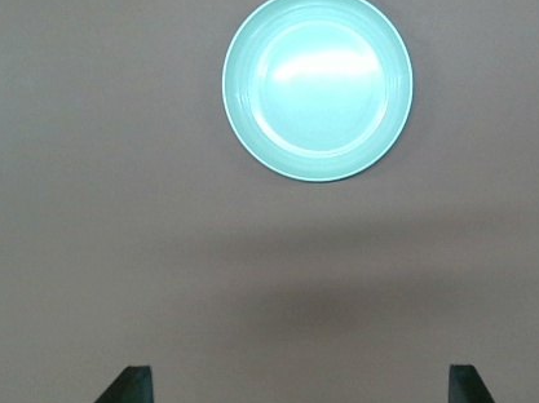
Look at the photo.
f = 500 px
Would the gripper still be short of the green plate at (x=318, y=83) after advancing 20 centimeters in the direction it points?
A: Yes
B: No
A
